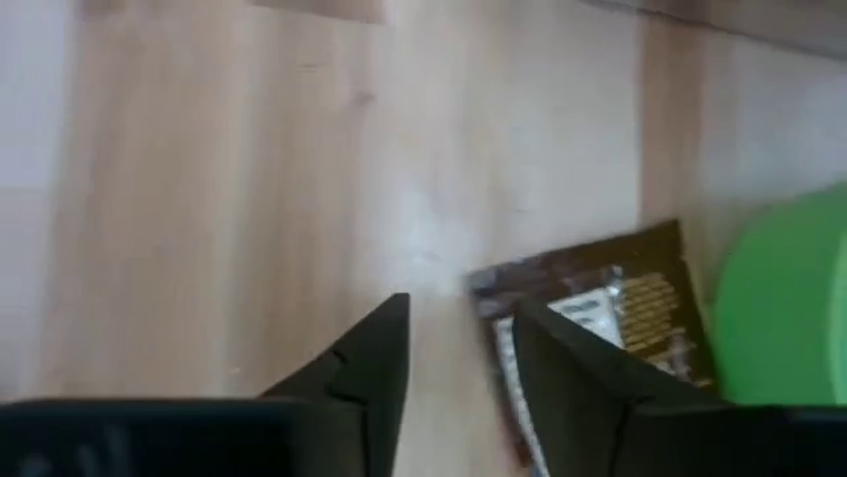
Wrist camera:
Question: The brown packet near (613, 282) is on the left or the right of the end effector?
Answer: right

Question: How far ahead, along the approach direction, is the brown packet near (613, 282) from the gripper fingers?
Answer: 3.3 cm.

